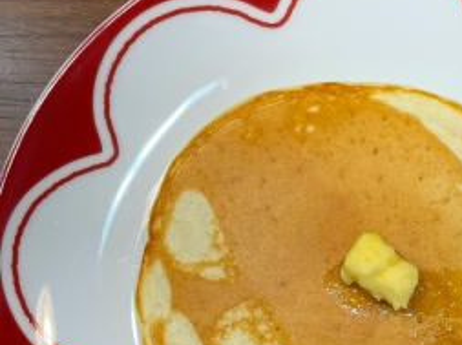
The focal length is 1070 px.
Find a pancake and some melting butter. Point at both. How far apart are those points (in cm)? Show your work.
Pancake: pixel (346, 344), depth ≈ 33.6 cm
Melting butter: pixel (380, 271), depth ≈ 32.0 cm
Offset in the image plane ≈ 2.5 cm
Depth offset = 33.6 - 32.0 = 1.6 cm
Distance = sqrt(offset in the image plane^2 + depth offset^2) = sqrt(2.5^2 + 1.6^2) = 3.0 cm
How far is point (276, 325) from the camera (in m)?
0.336
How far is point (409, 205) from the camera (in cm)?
33.8
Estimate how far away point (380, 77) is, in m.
0.341
